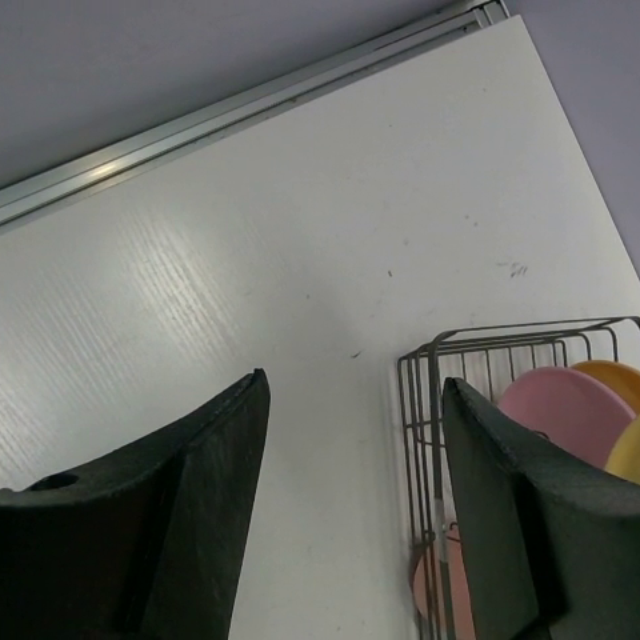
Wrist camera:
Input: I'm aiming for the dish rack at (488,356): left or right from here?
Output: Right
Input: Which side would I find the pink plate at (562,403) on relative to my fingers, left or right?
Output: Right
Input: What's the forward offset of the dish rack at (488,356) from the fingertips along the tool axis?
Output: 9.5 inches
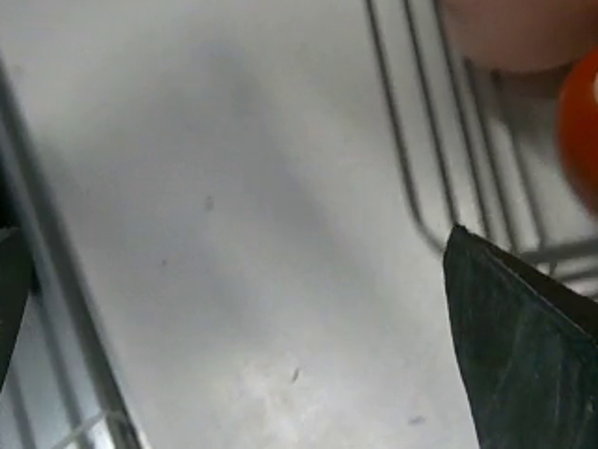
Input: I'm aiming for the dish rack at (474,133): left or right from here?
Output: Right
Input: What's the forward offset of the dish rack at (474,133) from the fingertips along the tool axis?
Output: 6.2 inches
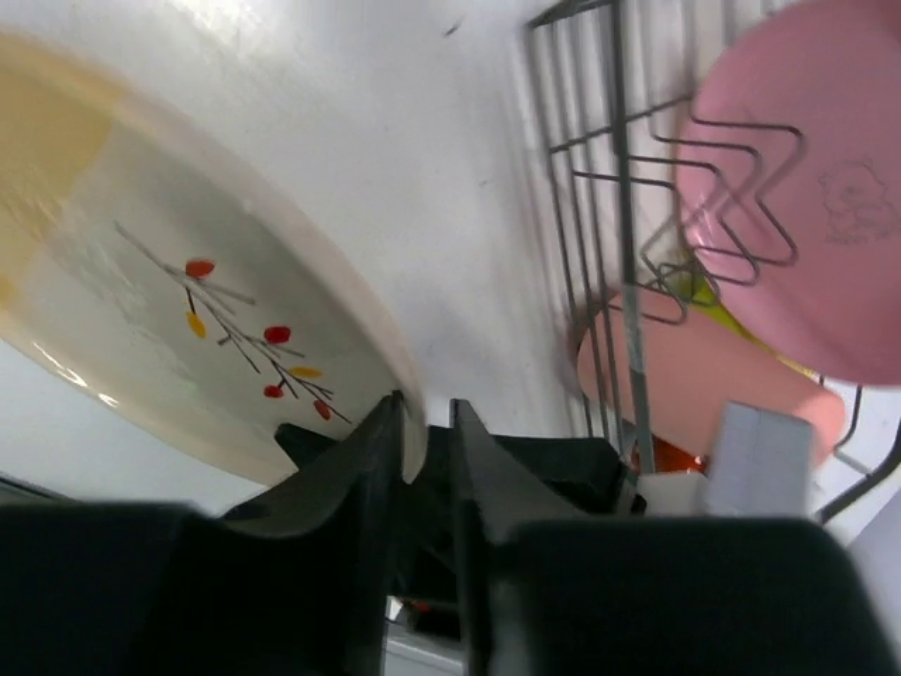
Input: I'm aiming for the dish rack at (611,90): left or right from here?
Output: Right
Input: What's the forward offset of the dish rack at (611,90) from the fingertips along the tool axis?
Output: 9.4 inches
